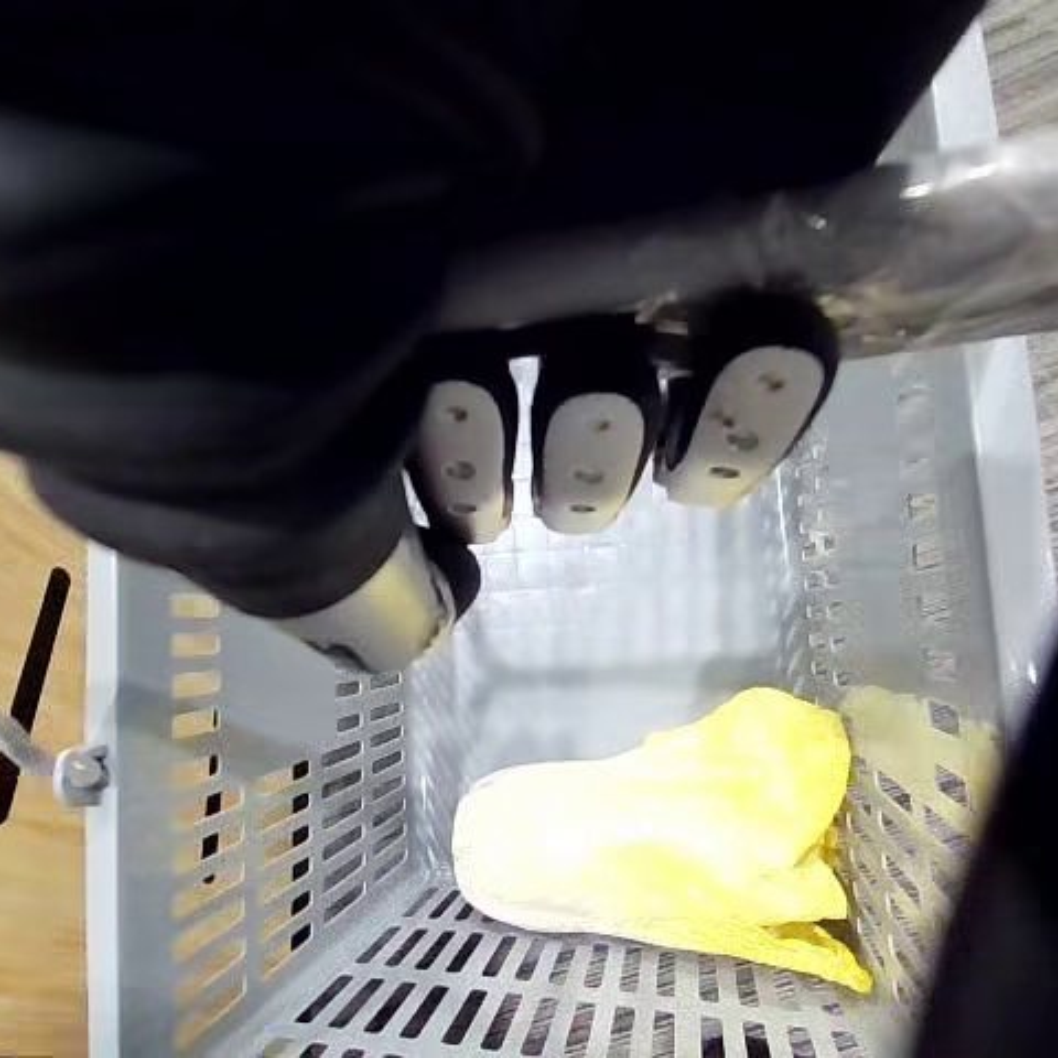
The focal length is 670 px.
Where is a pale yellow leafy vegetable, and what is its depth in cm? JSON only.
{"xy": [675, 838], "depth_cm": 26.6}
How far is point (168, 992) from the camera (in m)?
0.21
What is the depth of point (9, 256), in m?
0.04
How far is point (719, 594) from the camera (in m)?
0.33
